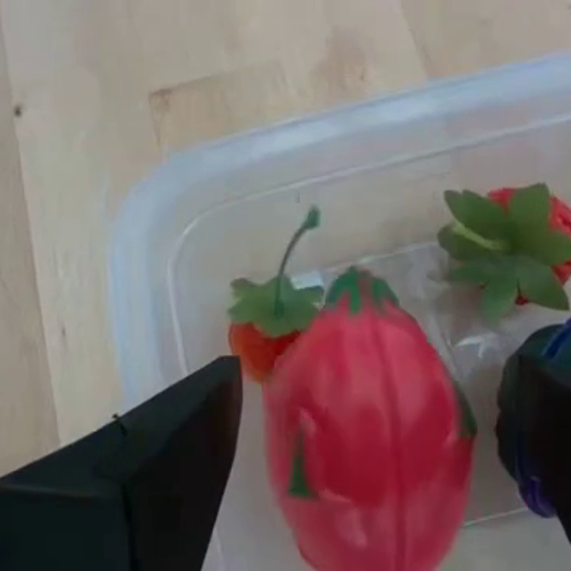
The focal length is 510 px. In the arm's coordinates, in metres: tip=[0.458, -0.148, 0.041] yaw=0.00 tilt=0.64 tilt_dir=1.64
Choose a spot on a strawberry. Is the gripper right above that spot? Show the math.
Strawberry: at (516, 238)
Going straight down, the gripper lands at: (371, 392)
Gap right in the image ~ 0.035 m
Gap up in the image ~ 0.034 m
Image right, in the arm's axes = (cos(yaw), sin(yaw)) = (cos(0.00), sin(0.00)) = (1.000, 0.000)
Image up, in the arm's axes = (-sin(yaw), cos(yaw)) = (0.000, 1.000)
Move = gap right * image right + gap up * image up = 0.035 * (1.000, 0.000) + 0.034 * (0.000, 1.000) = (0.035, 0.034) m
Goal = tip + move = (0.458, -0.148) + (0.035, 0.034) = (0.493, -0.114) m
Distance to move = sqrt(0.035**2 + 0.034**2) = 0.049 m
Lined up (within 0.02 m)? 0.049 >= 0.02, so no
